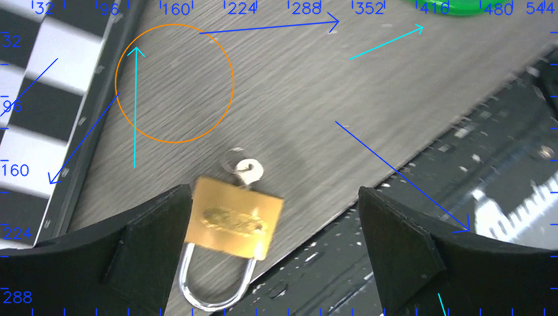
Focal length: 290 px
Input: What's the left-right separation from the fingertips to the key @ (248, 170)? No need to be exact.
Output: Left: 2 cm.
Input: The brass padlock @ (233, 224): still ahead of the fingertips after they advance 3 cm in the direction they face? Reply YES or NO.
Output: NO.
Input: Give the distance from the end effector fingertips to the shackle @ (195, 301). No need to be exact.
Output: 13 cm.
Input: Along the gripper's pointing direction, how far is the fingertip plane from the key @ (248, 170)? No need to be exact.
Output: 6 cm.
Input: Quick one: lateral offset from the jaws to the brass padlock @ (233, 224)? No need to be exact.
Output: Left: 3 cm.
